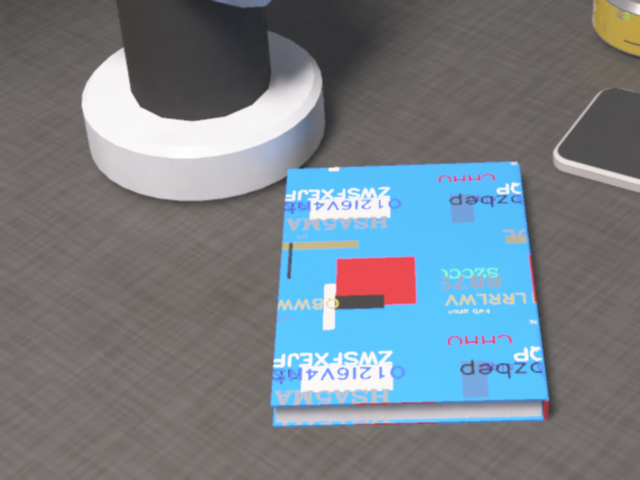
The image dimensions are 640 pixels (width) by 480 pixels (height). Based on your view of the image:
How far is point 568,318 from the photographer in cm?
72.4

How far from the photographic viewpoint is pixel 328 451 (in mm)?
667

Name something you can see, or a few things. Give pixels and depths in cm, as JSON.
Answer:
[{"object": "book", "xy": [407, 298], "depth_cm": 72.2}]

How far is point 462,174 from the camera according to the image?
2.607 ft

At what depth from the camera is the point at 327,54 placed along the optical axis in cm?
91.8

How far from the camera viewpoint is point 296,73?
83.8 centimetres

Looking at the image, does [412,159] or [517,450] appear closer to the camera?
[517,450]

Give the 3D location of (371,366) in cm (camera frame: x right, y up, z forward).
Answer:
(2.3, -5.6, 68.7)

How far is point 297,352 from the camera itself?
697 mm

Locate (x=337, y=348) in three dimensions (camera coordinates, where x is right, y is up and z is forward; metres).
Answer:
(0.008, -0.048, 0.698)

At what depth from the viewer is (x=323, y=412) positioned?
2.219 feet

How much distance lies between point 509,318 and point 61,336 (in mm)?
209

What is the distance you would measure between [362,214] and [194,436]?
156mm

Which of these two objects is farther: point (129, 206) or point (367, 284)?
point (129, 206)

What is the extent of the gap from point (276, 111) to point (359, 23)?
0.507 feet

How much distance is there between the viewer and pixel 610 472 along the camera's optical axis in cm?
64.8

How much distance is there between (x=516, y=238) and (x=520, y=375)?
95 mm
